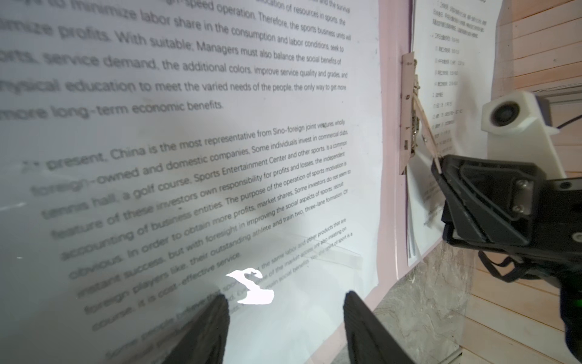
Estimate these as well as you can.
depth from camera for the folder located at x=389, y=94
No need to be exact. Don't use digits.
One hundred fifty-seven millimetres
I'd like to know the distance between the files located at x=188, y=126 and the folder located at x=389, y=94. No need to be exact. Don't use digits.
One hundred forty-nine millimetres
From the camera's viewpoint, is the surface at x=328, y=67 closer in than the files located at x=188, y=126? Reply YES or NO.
NO
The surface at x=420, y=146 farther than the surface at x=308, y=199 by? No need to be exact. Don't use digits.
Seventy-eight millimetres
